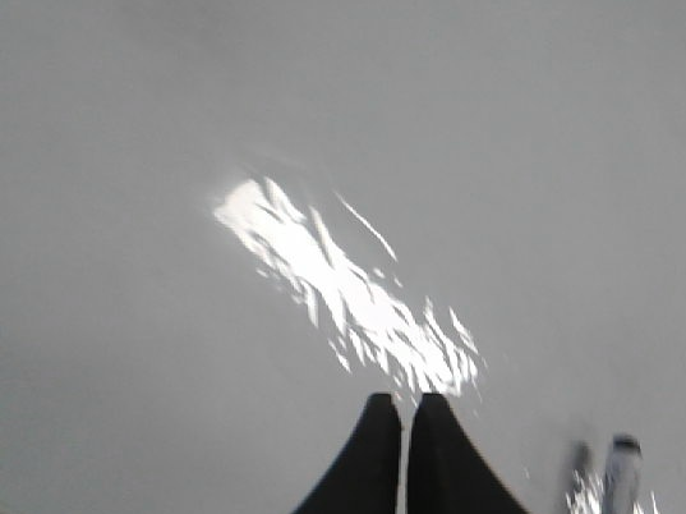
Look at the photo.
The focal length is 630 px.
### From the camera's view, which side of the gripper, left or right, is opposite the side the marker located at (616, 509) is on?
left

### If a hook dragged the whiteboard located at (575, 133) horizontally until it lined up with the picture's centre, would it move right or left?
left

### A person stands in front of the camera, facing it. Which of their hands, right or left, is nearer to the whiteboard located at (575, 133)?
left

